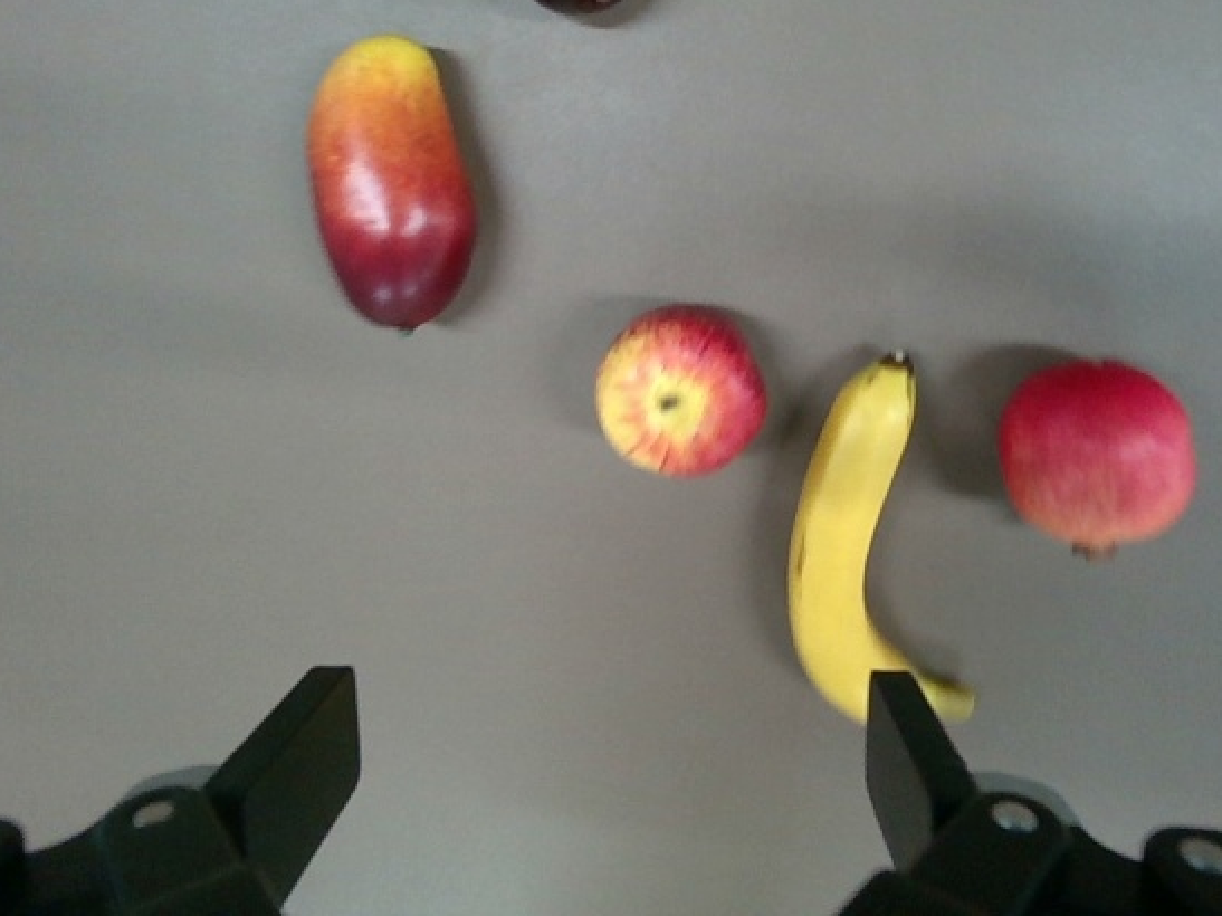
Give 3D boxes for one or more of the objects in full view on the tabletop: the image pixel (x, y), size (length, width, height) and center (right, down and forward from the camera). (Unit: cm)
1. red pomegranate: [1098, 456]; [7.1, 7.1, 7.3]; [19.9, -0.7, 35.8] cm

